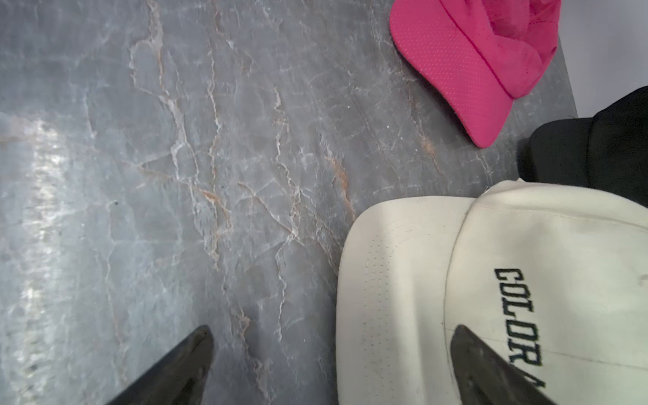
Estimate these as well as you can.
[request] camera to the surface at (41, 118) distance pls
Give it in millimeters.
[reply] 118 mm
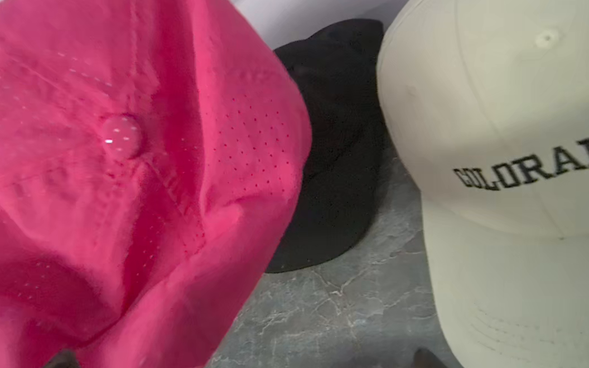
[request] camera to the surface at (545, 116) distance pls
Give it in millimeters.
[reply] 177 mm
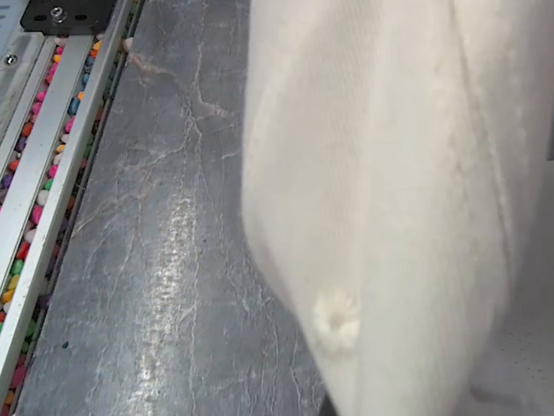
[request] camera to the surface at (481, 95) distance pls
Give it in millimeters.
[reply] 59 mm
